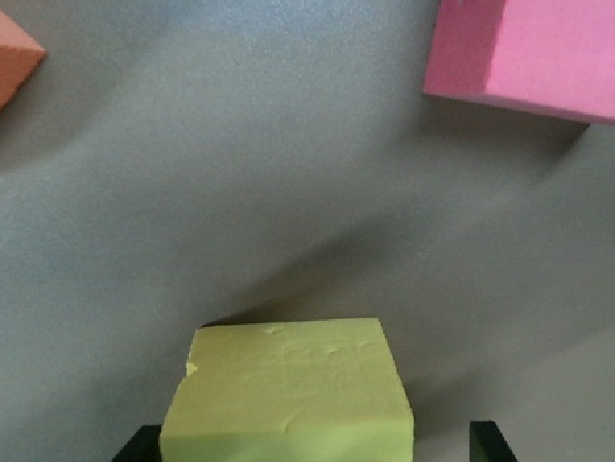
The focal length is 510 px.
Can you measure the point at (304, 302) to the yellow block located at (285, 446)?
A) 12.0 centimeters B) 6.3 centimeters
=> B
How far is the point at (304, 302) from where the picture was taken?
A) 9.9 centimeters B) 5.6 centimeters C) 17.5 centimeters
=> C
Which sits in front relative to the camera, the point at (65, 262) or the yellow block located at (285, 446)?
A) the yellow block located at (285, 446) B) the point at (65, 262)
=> A
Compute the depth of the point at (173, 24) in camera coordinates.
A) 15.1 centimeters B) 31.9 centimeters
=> A
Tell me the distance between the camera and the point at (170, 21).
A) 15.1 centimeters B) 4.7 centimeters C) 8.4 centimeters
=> A
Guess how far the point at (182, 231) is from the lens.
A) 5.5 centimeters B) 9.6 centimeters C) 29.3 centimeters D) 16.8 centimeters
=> D
